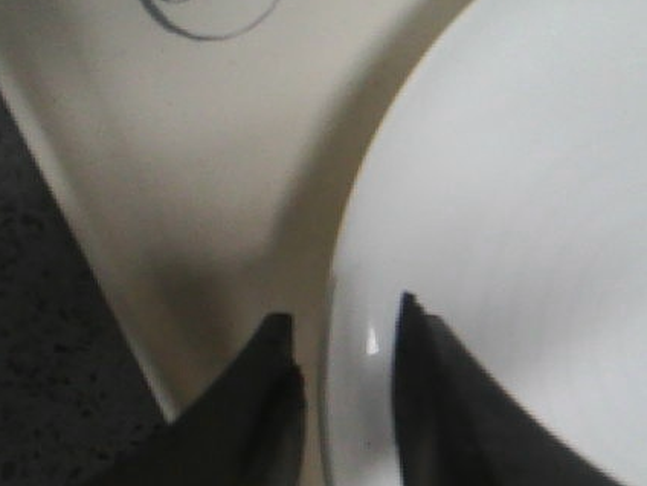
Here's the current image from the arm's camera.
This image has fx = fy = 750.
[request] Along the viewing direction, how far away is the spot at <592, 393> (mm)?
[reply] 167 mm.
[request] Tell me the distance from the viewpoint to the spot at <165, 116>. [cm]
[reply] 14.0 cm.
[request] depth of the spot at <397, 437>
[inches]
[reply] 5.3 in.
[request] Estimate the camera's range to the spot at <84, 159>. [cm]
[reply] 13.3 cm.
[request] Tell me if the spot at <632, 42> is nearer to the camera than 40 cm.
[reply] Yes.
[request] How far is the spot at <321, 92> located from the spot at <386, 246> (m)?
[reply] 0.033 m.
